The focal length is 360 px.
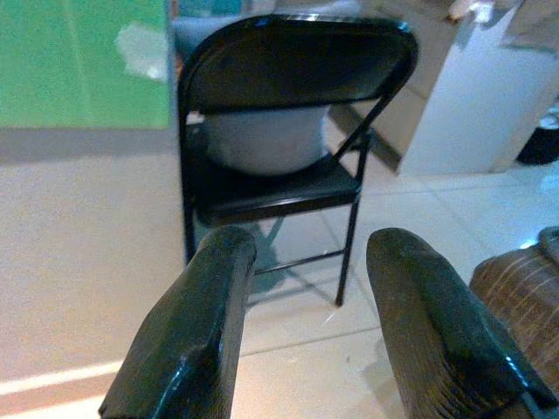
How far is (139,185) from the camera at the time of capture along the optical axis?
1.452 ft

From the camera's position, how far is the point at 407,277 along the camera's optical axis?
0.077m

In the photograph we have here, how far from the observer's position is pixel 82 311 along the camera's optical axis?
1.850 ft

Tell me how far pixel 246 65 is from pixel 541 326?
581 mm

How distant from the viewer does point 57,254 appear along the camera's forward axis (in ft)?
1.564

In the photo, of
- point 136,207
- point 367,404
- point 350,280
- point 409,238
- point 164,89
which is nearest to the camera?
point 409,238

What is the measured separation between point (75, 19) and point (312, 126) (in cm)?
50.7

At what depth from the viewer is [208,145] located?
79.1cm

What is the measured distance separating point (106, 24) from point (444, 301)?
354 mm

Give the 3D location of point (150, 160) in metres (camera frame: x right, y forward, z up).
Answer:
(-0.157, 0.423, 0.058)

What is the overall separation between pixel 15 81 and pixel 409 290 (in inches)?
15.08

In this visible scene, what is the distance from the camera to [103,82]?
13.34 inches

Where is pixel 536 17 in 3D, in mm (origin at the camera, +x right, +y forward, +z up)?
(811, 1134, 611)

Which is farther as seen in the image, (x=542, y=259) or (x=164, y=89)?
(x=542, y=259)

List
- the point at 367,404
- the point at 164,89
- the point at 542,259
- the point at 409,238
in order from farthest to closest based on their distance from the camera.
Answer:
the point at 367,404 > the point at 542,259 > the point at 164,89 > the point at 409,238

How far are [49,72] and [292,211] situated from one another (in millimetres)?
529

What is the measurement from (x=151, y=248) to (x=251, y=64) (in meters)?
0.300

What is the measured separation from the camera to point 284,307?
93.1 centimetres

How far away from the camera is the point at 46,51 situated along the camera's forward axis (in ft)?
1.015

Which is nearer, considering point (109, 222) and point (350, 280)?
point (109, 222)

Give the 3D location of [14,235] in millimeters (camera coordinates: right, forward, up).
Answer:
(-332, 439, -33)

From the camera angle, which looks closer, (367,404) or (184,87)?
(184,87)

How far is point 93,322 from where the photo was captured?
0.589 meters
